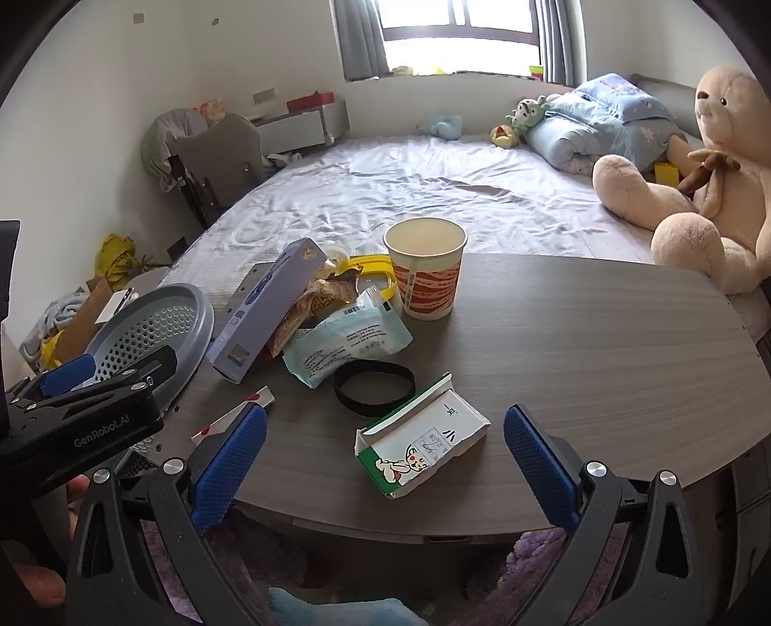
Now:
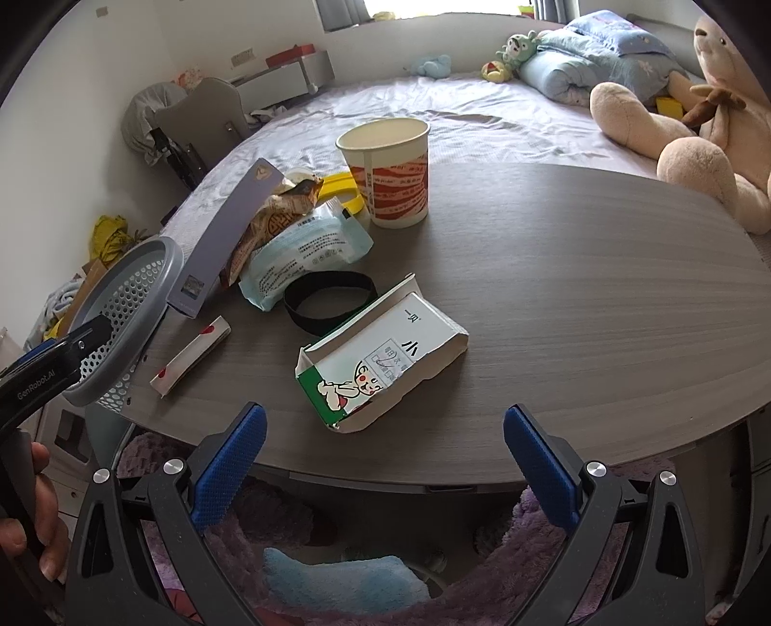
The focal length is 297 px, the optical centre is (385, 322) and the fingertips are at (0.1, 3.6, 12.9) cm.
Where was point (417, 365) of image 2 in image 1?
[454, 449]
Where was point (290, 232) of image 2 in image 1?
[338, 319]
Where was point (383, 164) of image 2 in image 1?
[426, 270]
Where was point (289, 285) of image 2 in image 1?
[337, 369]
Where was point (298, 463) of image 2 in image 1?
[351, 521]
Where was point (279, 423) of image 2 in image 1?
[330, 487]
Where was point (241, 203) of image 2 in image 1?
[287, 281]
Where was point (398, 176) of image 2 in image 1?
[437, 280]
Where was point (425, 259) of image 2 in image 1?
[453, 353]
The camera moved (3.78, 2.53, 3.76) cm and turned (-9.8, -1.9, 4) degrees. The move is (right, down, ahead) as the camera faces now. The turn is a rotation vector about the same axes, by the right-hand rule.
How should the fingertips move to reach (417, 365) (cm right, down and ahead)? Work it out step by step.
Match in image 1: (454, 449)
Lens distortion: too large to triangulate
Depth ≈ 14.2 cm
Right of the camera = (x - centre x) · depth / focal length = (417 - 385) · 14.2 / 297 = 1.5 cm
Down from the camera = (y - centre y) · depth / focal length = (365 - 322) · 14.2 / 297 = 2.1 cm
Offset = (right, down, depth) - fingertips = (1.5, 2.1, 14.2) - (0.1, 3.6, 12.9) = (1.4, -1.5, 1.3) cm
Would closing now pinch that exact spot? no
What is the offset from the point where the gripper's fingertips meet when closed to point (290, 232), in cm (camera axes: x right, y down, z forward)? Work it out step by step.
Match in image 1: (338, 319)
Lens distortion: too large to triangulate
Depth ≈ 20.7 cm
Right of the camera ≈ -7.1 cm
Down from the camera ≈ -6.7 cm
Offset = (right, down, depth) - fingertips = (-7.1, -6.7, 20.7) - (0.1, 3.6, 12.9) = (-7.2, -10.3, 7.8) cm
Would closing now pinch that exact spot? no
